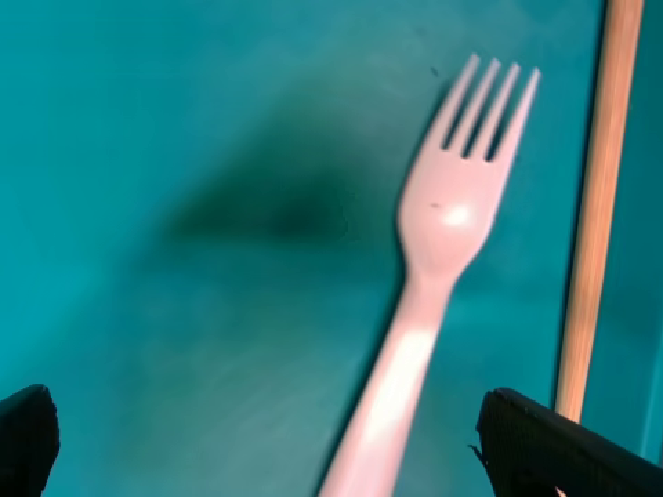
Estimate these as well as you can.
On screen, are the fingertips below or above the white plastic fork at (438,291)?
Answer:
In the camera image, the fingertips are below the white plastic fork at (438,291).
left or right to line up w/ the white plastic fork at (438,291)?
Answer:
Going by the photo, right.
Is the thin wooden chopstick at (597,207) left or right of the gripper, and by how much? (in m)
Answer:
Approximately 0.092 m right.
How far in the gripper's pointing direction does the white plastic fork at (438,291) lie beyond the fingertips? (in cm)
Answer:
Close to 4.4 cm.
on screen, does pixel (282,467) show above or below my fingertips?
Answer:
In the shot, pixel (282,467) is below the fingertips.
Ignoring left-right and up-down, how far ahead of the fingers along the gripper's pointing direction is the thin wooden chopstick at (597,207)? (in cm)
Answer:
The thin wooden chopstick at (597,207): 4.6 cm.
